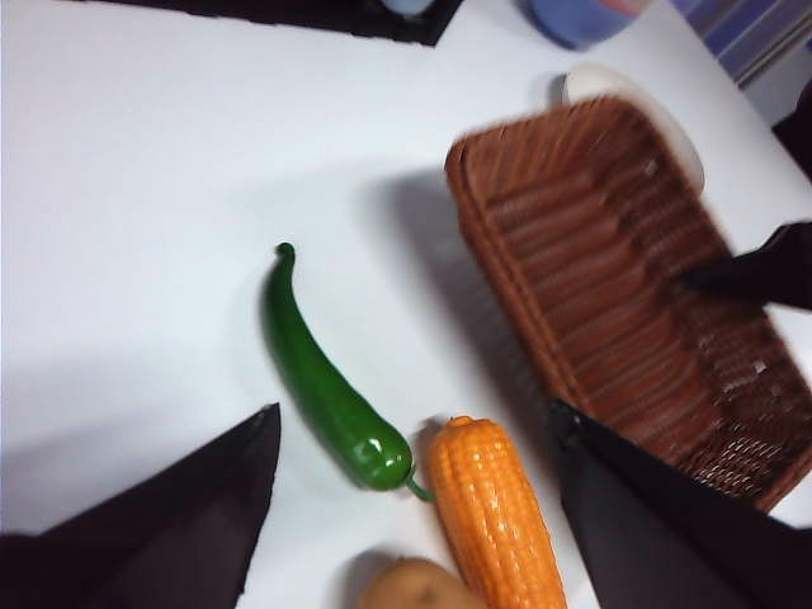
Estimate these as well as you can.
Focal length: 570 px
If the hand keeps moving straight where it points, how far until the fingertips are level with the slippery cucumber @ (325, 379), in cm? 16.6
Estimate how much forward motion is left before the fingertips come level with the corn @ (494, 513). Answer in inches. 5.0
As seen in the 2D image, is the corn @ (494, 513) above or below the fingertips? Below
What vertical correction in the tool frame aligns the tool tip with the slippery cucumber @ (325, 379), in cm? down 7.7
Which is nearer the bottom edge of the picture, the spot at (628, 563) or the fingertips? The spot at (628, 563)
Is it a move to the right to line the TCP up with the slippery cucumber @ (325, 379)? No
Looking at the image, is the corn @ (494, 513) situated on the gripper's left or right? right
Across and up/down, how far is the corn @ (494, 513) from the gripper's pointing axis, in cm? right 4.0 and down 13.3
